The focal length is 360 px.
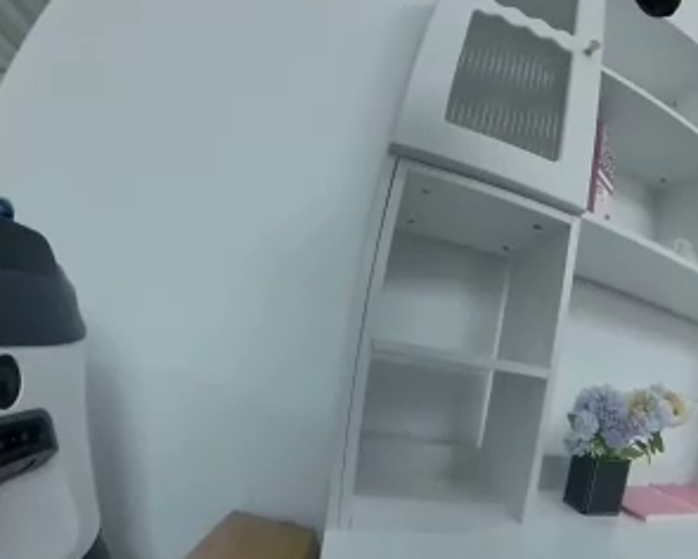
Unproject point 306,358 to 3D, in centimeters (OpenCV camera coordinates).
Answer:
(-8.1, 14.1, 67.3)

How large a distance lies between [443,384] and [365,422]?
0.555ft

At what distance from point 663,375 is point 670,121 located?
61.3 cm

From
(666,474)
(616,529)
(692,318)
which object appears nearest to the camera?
(616,529)

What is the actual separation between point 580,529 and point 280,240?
29.13 inches

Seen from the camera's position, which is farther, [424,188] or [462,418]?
[462,418]

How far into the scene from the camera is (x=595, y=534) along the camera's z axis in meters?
0.356

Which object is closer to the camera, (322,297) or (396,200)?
(396,200)

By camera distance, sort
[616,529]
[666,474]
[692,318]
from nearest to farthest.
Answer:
[616,529]
[666,474]
[692,318]

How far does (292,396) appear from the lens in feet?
2.166

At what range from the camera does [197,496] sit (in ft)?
2.075

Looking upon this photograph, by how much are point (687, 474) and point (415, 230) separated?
0.975 meters

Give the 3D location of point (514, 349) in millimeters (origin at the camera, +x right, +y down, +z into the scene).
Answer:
(286, 114, 577)

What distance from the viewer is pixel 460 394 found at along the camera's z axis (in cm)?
65.3

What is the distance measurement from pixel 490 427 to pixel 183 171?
0.783 m

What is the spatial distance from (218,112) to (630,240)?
820mm

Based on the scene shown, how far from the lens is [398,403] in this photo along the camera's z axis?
65.5 centimetres

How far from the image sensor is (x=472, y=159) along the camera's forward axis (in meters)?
0.478

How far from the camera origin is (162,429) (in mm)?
665

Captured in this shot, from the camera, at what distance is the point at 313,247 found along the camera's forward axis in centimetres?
71.5

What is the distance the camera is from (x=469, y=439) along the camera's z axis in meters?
0.633

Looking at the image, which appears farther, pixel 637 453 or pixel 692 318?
pixel 692 318

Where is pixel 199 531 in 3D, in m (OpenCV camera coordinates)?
(-0.334, 0.460, 0.617)
